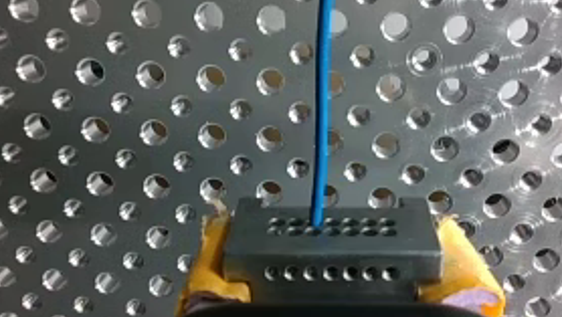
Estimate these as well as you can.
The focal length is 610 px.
distance from the connector located at (332, 243) to the surface at (354, 174): 10cm.
distance the surface at (27, 65) to the surface at (381, 37): 12cm.
measured depth of the connector located at (332, 243): 12cm.
direct distance the surface at (217, 295)–the surface at (211, 136): 10cm.
